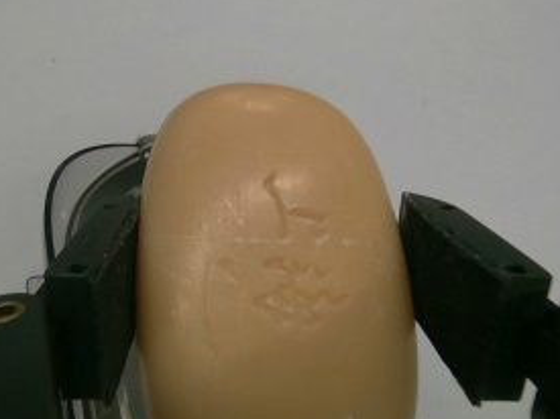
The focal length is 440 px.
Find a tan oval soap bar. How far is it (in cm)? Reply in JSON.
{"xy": [275, 322], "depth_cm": 7.7}
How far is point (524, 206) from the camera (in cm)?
21.3
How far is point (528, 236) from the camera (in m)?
0.204
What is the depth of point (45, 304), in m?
0.069
